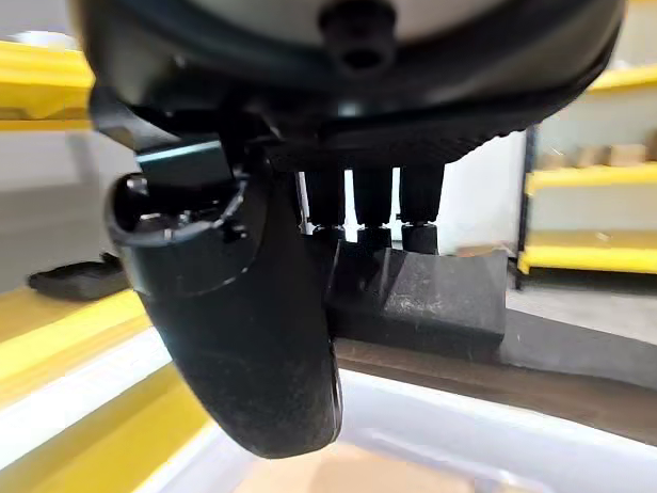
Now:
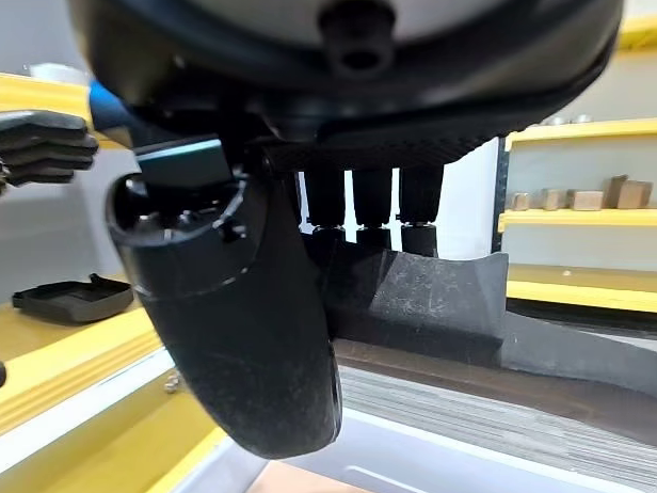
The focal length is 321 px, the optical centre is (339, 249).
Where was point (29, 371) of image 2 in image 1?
[37, 346]
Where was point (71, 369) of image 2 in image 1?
[80, 343]
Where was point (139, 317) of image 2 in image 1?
hidden
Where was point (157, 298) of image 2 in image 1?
on the gripper
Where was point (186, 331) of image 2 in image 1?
on the gripper
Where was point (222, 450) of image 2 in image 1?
hidden
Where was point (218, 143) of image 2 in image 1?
on the gripper
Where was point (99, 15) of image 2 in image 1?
on the gripper
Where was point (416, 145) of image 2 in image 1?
on the gripper
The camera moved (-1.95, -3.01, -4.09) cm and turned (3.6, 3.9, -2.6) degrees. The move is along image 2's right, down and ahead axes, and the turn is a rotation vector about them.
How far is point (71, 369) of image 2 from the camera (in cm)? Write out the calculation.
Same point in image 1: (80, 343)
Lens distortion: small
Without the rotation = (80, 343) rotated by (-3.6, -3.9, 2.6) degrees = (31, 358)
Parallax in x = 31 − 71 = -40 px
Pixels from centre = 31 − 339 = -308 px
Depth = (focal length × move right − pixels from centre × move ahead) / parallax = (321 × (-1.95) − (-308) × (-4.09)) / (-40) = (-625.95 − 1259.72) / (-40) = -1885.67 / (-40) = 47.1 cm
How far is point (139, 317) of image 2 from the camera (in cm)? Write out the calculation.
Same point in image 1: hidden, so can't triangulate
Depth by eye ≈ 61.7 cm
